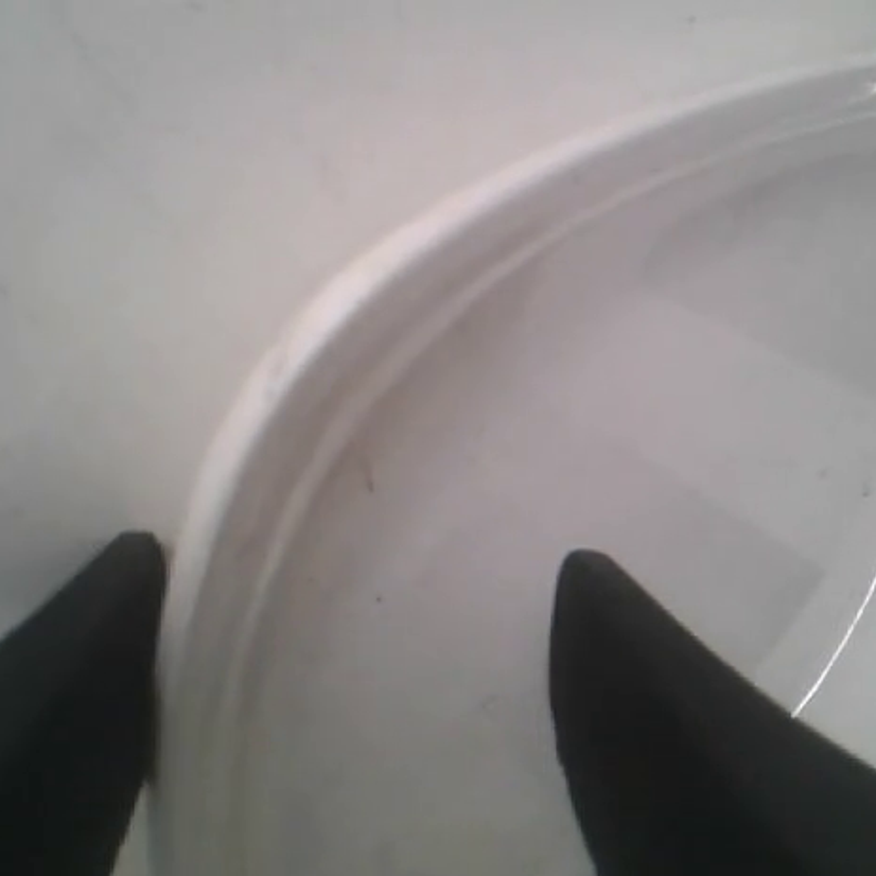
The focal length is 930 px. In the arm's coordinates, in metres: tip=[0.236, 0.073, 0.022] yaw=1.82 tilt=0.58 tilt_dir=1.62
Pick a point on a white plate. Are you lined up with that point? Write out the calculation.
White plate: pixel (676, 349)
Spot straight below the gripper: (294, 577)
Gap right in the image ~ 0.076 m
Gap up in the image ~ 0.020 m
Image right, in the arm's axes = (cos(yaw), sin(yaw)) = (cos(1.82), sin(1.82)) = (-0.247, 0.969)
Image up, in the arm's axes = (-sin(yaw), cos(yaw)) = (-0.969, -0.247)
Move = gap right * image right + gap up * image up = 0.076 * (-0.247, 0.969) + 0.020 * (-0.969, -0.247) = (-0.038, 0.069) m
Goal = tip + move = (0.236, 0.073) + (-0.038, 0.069) = (0.198, 0.142) m
Length of the move = sqrt((-0.038)**2 + 0.069**2) = 0.079 m
Lined up (within 0.02 m)? 0.079 >= 0.02, so no
